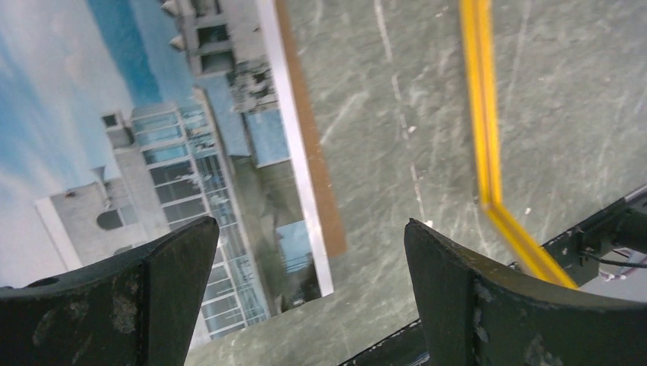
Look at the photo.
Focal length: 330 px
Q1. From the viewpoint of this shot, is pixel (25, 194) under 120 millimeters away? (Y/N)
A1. N

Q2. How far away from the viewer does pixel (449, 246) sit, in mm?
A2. around 106 millimeters

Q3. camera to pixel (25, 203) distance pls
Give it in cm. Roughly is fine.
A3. around 25 centimeters

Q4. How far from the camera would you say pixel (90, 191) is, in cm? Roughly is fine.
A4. around 27 centimeters

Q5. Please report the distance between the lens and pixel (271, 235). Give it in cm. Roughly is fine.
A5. around 33 centimeters

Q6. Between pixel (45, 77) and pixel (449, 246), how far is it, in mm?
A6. around 294 millimeters

